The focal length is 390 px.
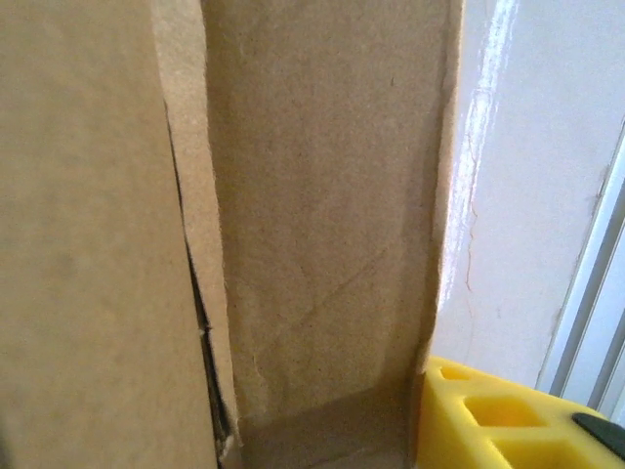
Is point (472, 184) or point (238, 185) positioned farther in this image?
point (472, 184)

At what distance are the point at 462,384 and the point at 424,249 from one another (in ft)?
0.091

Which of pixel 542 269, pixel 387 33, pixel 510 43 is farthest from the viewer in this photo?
pixel 542 269

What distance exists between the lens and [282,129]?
6.4 centimetres

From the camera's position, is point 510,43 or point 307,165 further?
point 510,43

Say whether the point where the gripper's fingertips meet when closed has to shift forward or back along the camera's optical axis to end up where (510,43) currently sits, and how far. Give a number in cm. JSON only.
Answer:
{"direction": "forward", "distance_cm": 11.1}

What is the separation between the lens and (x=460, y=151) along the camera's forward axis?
22.1cm

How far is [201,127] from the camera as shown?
0.201 ft

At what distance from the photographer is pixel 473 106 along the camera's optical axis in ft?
0.700

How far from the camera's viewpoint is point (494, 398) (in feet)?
0.231

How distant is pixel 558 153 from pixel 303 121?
21.6 cm

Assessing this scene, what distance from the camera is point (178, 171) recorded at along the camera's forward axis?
6.0 cm

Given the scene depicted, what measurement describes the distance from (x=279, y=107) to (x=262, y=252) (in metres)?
0.025

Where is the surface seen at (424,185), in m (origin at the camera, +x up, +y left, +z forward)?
(0.009, -0.020, 0.068)

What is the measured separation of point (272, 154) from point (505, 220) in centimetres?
20.8

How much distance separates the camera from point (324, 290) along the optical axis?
71mm

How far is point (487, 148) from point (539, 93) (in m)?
0.039

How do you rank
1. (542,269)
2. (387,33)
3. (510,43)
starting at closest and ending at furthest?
1. (387,33)
2. (510,43)
3. (542,269)

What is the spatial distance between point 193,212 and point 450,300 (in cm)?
21.9

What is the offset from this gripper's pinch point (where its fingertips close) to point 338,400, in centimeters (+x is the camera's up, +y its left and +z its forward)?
(0.2, -0.3, -1.7)

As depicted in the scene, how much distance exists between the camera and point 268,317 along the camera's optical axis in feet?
0.234

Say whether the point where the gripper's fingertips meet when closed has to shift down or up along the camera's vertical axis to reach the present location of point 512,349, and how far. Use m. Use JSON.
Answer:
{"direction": "down", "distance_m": 0.043}

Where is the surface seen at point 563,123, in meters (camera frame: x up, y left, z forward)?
(0.063, -0.143, 0.216)

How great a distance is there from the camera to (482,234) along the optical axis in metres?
0.235

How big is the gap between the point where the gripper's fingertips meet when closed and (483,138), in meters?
0.181

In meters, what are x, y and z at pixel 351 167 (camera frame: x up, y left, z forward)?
(0.011, -0.006, 0.066)
